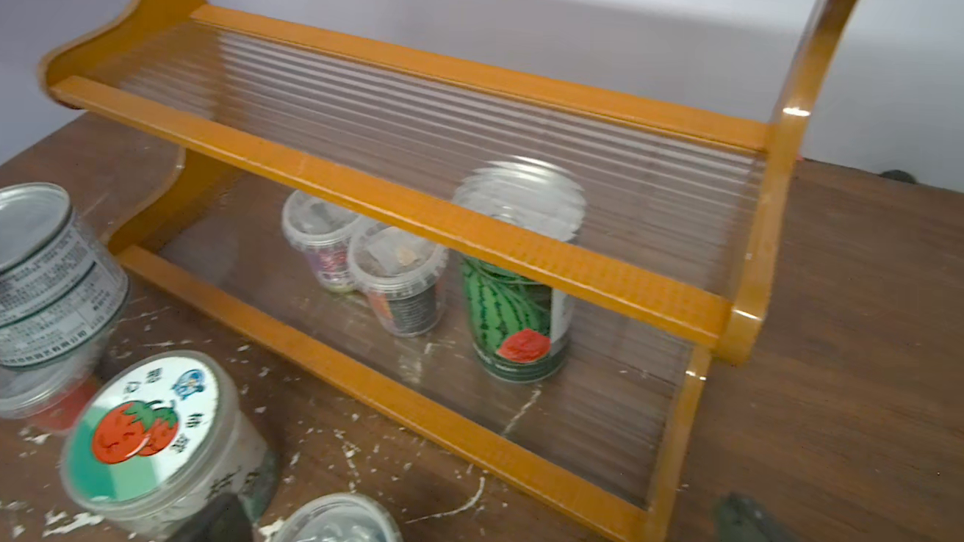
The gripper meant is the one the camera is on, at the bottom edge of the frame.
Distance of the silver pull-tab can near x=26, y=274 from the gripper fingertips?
257 millimeters
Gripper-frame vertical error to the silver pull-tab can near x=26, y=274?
down: 28 millimeters
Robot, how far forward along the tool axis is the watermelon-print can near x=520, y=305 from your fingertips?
175 millimeters
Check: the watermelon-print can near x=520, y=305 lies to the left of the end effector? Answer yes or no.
no
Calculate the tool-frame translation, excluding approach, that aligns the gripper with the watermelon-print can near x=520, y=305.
right: 23 millimeters, down: 66 millimeters
